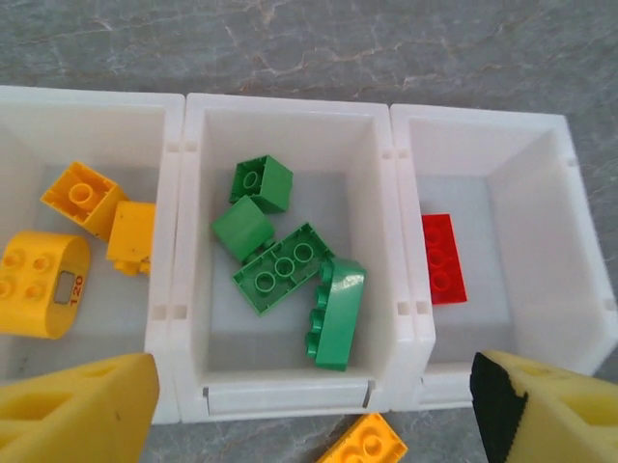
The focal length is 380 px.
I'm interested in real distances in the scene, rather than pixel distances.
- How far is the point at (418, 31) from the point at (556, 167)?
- approx. 199 mm
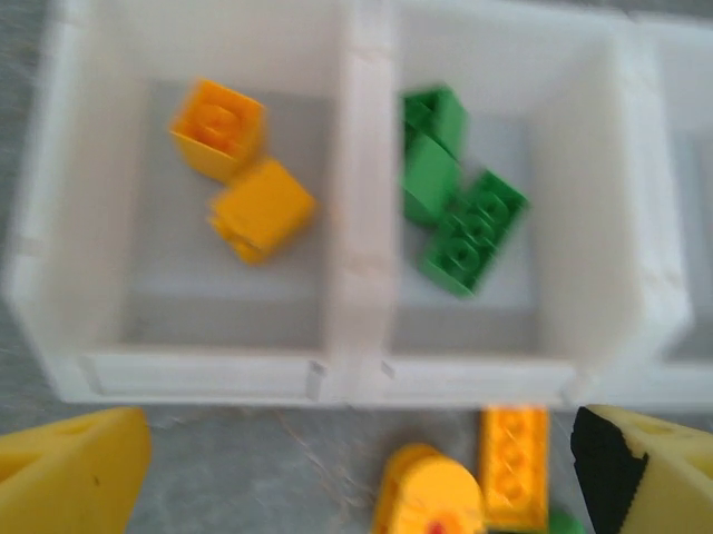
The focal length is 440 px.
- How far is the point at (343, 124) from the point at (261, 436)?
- approx. 154 mm
